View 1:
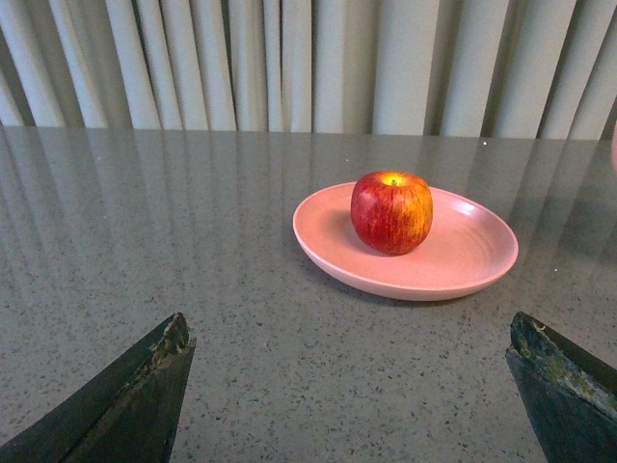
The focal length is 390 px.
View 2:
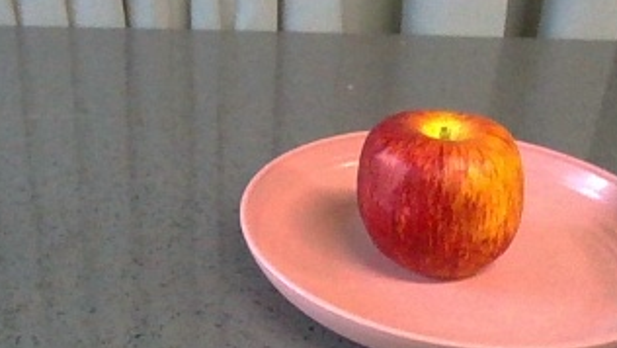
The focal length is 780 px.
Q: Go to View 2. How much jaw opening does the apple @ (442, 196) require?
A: The real width of the apple @ (442, 196) is roughly 68 mm.
